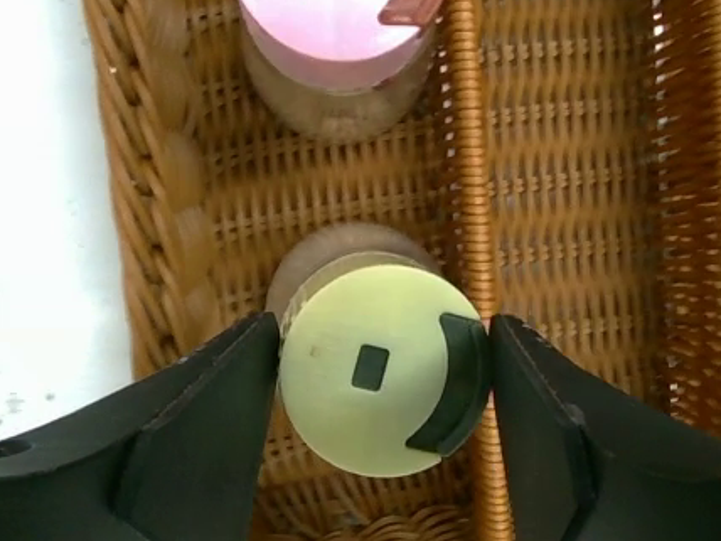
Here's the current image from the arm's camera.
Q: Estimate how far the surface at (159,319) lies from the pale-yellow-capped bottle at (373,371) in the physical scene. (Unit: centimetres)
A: 8.1 centimetres
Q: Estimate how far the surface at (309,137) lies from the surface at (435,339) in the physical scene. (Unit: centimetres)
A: 11.4 centimetres
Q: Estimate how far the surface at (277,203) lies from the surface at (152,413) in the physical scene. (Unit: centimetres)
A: 16.1 centimetres
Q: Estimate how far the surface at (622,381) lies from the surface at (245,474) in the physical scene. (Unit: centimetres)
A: 18.3 centimetres
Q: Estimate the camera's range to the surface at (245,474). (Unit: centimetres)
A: 12.5 centimetres
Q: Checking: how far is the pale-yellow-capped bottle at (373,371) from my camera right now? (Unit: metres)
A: 0.141 metres
